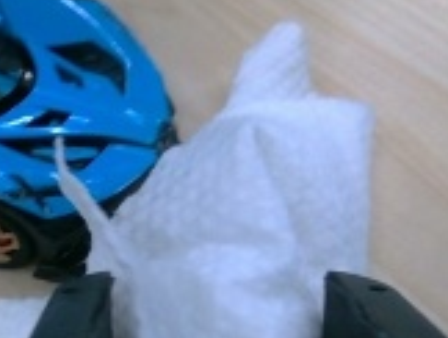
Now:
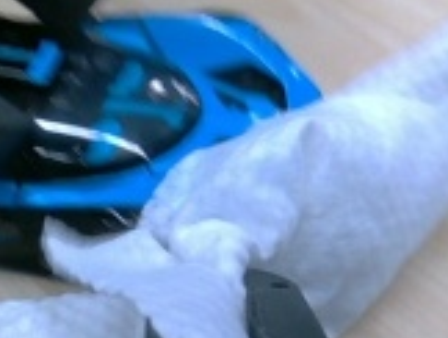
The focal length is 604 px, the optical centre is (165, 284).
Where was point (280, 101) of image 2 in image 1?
[120, 81]
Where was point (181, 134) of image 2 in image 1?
[11, 103]
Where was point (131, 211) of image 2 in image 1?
out of view
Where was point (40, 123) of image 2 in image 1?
out of view
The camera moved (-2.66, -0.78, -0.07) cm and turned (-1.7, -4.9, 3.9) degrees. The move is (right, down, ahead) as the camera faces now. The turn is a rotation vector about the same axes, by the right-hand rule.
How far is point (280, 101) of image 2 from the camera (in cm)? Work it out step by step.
Same point in image 1: (120, 81)
Lens distortion: small
Corrected for the turn = (120, 81) rotated by (1.7, 4.9, -3.9) degrees = (157, 63)
Parallax in x = 157 - 280 = -123 px
Pixels from centre = 157 - 165 = -8 px
Depth = (focal length * move right - pixels from centre * move ahead) / parallax = (604 * (-2.66) - (-8) * (-0.07)) / (-123) = (-1606.64 - 0.56) / (-123) = -1607.2 / (-123) = 13.1 cm
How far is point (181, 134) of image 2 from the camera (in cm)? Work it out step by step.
Same point in image 1: (11, 103)
Lens distortion: small
Corrected for the turn = (11, 103) rotated by (1.7, 4.9, -3.9) degrees = (51, 96)
Parallax in x = 51 - 181 = -130 px
Pixels from centre = 51 - 165 = -114 px
Depth = (focal length * move right - pixels from centre * move ahead) / parallax = (604 * (-2.66) - (-114) * (-0.07)) / (-130) = (-1606.64 - 7.98) / (-130) = -1614.62 / (-130) = 12.4 cm
